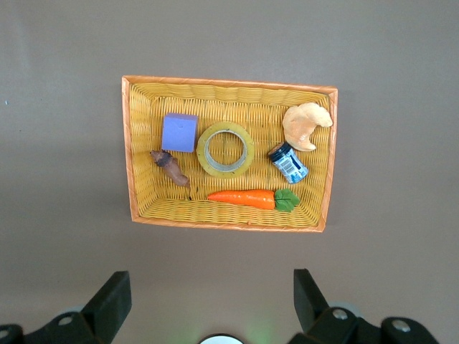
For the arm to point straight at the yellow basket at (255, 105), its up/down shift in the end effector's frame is 6 in up.
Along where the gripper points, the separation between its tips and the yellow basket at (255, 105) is 16 in.
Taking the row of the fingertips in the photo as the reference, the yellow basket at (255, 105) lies above it.
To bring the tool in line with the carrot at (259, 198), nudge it right.
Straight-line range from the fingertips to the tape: 16 in.
